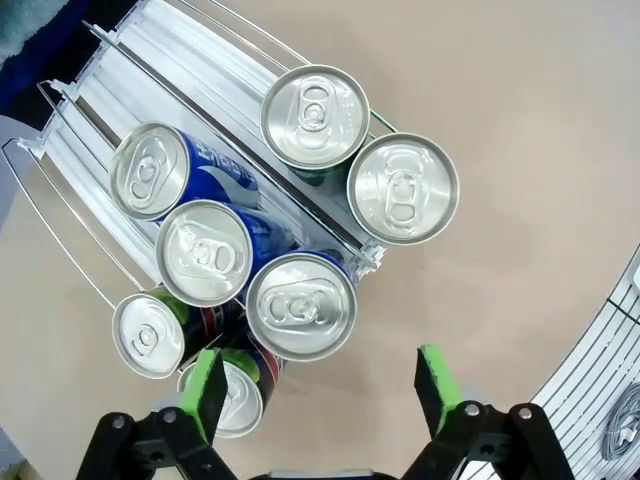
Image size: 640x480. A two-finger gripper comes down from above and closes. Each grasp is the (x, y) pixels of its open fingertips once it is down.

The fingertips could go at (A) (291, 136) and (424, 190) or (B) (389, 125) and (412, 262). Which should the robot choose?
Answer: B

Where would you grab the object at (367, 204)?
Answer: [[319, 205], [394, 116]]

